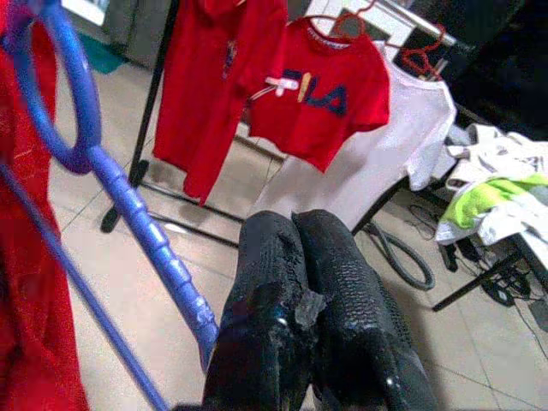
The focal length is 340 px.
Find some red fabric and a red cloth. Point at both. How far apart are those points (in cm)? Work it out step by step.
Red fabric: pixel (341, 98), depth ≈ 89.4 cm
Red cloth: pixel (227, 42), depth ≈ 87.6 cm
Difference in the image plane ≈ 32.7 cm
Depth difference = 89.4 - 87.6 = 1.8 cm
Distance = √(difference in the image plane² + depth difference²) = √(32.7² + 1.8²) = 32.7 cm
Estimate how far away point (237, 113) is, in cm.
89.2
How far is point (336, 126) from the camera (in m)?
0.905
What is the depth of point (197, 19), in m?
0.903
